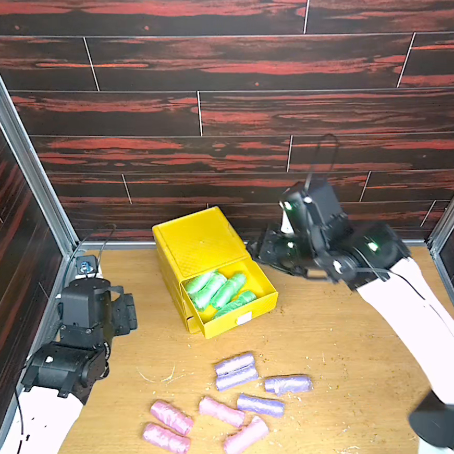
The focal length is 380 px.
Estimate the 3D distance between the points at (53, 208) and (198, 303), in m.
0.576
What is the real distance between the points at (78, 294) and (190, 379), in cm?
49.8
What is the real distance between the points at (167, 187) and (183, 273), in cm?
32.7
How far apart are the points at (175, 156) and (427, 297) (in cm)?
74.9
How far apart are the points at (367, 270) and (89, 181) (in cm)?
87.9
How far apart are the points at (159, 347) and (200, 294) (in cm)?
22.9
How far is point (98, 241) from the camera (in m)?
1.256
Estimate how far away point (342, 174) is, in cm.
105.2
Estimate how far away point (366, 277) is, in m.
0.463
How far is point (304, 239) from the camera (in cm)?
54.9
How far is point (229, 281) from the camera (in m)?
0.904
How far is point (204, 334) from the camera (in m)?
0.830
